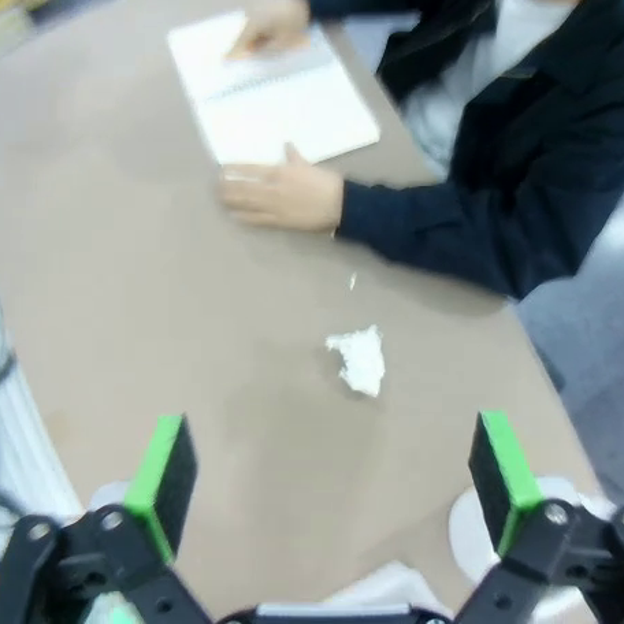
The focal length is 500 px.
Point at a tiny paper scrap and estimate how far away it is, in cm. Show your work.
Position in the image: (359, 349)
Edges: (351, 332), (366, 395)
Apparent span = √((366 - 351)² + (395 - 332)²) = 65 px
Actual span ≈ 7.5 cm
Depth = focal length × actual span / apparent span = 500 × 7.5 / 65 = 57.7 cm
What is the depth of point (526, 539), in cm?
8.5
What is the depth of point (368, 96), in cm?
65.3
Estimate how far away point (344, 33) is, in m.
0.667
